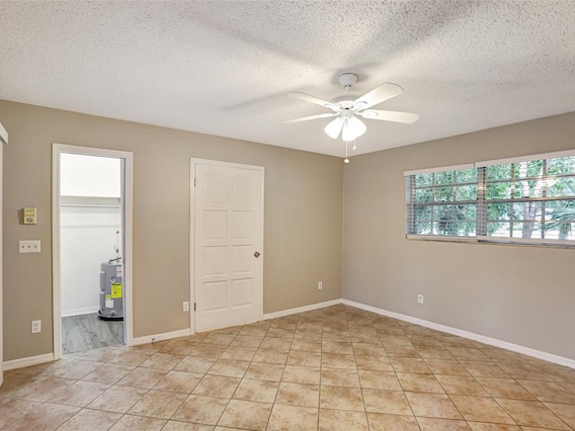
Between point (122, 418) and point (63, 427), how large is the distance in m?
0.36

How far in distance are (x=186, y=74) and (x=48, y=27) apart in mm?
840

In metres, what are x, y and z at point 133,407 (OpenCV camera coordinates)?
(-1.14, 1.42, 2.34)

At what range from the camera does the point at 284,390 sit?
264cm

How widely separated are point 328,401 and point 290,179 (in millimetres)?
3051

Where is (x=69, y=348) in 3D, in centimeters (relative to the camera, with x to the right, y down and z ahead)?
(-235, 143, 338)

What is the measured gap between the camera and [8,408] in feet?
7.45

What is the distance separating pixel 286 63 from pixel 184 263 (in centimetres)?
260

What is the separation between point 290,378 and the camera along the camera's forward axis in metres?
2.83

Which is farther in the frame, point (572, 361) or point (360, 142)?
point (360, 142)

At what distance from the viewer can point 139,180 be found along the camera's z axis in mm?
3506

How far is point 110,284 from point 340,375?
330cm

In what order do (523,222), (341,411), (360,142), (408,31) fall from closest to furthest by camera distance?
(408,31), (341,411), (523,222), (360,142)

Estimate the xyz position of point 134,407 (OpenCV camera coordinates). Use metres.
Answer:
(-1.14, 1.42, 2.34)

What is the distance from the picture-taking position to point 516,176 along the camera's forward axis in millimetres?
3606

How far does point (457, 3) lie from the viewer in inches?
63.7

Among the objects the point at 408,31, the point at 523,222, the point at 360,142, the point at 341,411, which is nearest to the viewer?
the point at 408,31

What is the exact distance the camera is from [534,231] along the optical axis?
11.5ft

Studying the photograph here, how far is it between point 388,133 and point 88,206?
4.37 metres

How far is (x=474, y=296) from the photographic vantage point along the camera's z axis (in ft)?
12.8

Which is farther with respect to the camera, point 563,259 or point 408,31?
point 563,259

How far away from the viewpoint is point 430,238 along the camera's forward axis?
14.3 ft

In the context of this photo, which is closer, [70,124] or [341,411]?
[341,411]
